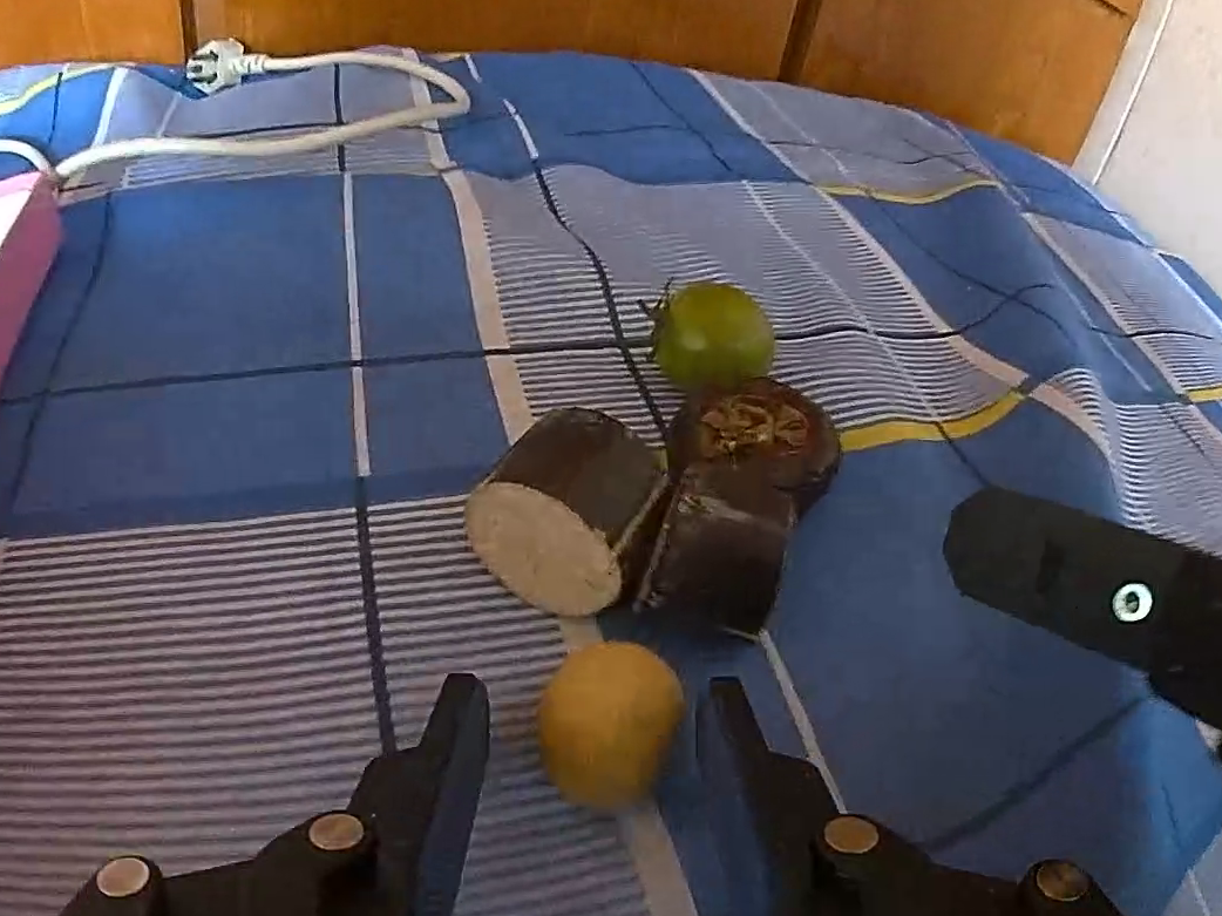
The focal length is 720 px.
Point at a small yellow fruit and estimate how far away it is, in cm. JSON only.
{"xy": [610, 724], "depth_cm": 11.3}
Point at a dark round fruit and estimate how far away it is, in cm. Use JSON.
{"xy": [757, 431], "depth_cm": 16.0}
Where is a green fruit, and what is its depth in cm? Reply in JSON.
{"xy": [713, 331], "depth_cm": 18.0}
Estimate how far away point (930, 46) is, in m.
0.425
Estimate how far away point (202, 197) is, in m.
0.219
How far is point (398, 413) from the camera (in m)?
0.175
